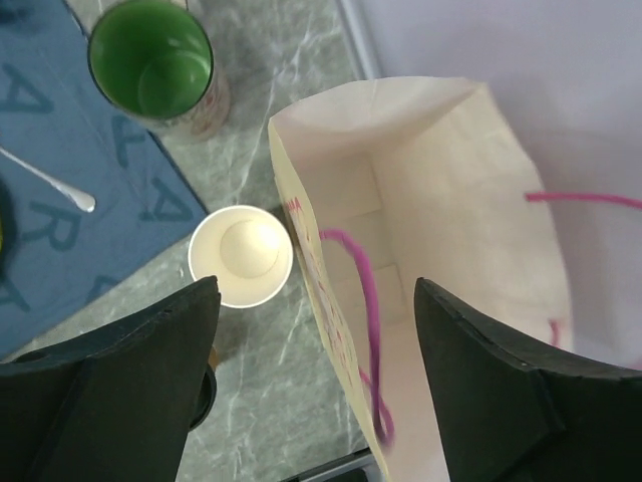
Q: Can you estimate how far pixel (551, 199) is from pixel (605, 323) (m)? Number only.
A: 0.088
Q: Pixel (120, 47) and pixel (180, 18): distance (m)? Number only.
A: 0.062
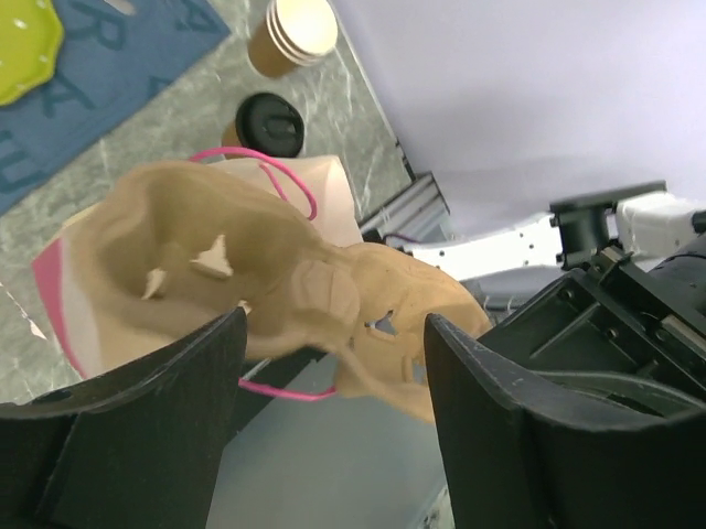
Q: Can you estimate how far pixel (635, 398) is from pixel (109, 374) (m)? Number only.
A: 0.234
Q: Pixel (151, 126) and pixel (61, 146): distance (m)? Number only.
A: 0.102
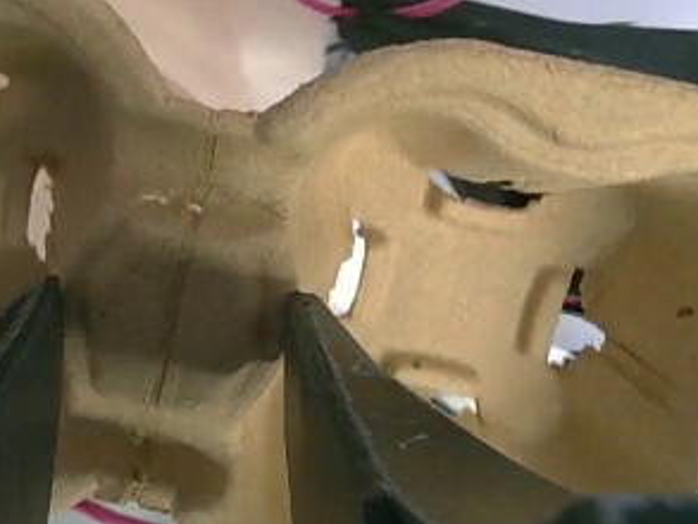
Q: Can you estimate how far pixel (232, 229) is from pixel (491, 341) (m)? Number only.
A: 0.075
Q: Pixel (170, 289) and pixel (72, 272): distance (m)? Number only.
A: 0.016
